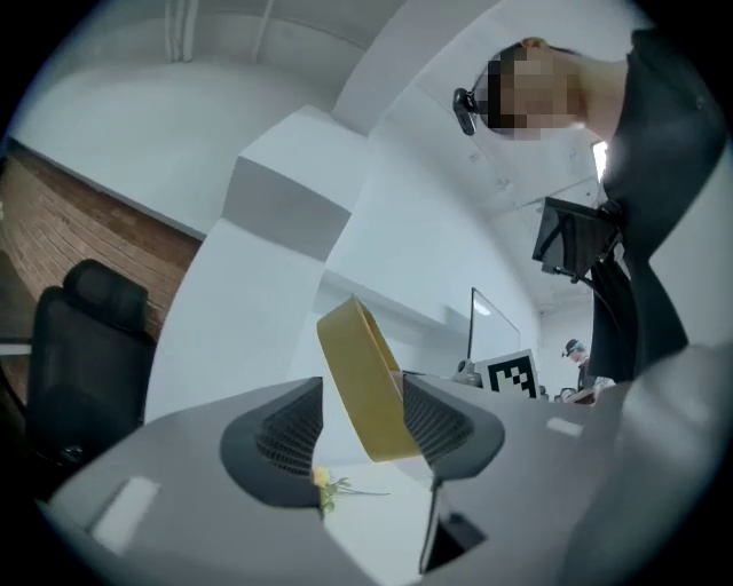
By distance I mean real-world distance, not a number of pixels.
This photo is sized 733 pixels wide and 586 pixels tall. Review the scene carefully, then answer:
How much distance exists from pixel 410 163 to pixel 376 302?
1171 millimetres

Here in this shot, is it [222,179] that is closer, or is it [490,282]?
[222,179]

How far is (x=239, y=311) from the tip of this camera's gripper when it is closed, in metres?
0.50

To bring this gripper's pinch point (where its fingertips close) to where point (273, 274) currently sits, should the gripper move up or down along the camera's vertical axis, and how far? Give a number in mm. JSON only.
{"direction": "up", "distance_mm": 111}

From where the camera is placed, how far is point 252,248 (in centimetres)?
48.4

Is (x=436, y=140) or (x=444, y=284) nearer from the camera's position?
(x=444, y=284)

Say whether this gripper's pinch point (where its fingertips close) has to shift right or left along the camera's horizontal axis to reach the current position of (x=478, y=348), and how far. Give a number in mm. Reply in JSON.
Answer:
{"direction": "right", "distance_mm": 630}

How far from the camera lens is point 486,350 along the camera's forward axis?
918 mm

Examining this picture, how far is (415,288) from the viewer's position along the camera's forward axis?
2.873 ft

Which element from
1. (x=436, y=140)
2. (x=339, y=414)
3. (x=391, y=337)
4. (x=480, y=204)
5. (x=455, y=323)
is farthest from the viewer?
(x=480, y=204)

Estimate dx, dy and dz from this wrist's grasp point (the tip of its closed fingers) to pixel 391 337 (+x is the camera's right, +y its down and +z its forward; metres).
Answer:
(0.124, 0.190, 0.801)

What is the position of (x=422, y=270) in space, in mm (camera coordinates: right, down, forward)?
(310, -121, 937)

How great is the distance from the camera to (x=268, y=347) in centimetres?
46.1

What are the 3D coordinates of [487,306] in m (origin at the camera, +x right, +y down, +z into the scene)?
(0.802, 0.093, 1.012)

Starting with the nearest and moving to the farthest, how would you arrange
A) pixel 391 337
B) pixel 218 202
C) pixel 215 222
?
1. pixel 215 222
2. pixel 218 202
3. pixel 391 337

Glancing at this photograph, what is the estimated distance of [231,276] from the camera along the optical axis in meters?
0.44

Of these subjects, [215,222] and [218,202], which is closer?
[215,222]

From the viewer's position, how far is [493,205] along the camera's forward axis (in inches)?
65.61

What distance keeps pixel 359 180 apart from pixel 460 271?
0.99 meters

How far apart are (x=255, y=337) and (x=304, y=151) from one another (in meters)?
0.62

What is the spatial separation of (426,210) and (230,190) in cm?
113.4

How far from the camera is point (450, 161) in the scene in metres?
1.43

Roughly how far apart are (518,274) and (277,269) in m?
3.42

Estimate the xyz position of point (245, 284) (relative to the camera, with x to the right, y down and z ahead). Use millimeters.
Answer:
(-364, -24, 459)

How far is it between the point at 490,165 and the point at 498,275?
1.20 m

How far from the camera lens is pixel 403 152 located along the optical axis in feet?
3.81

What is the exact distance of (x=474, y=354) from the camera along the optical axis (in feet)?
2.73
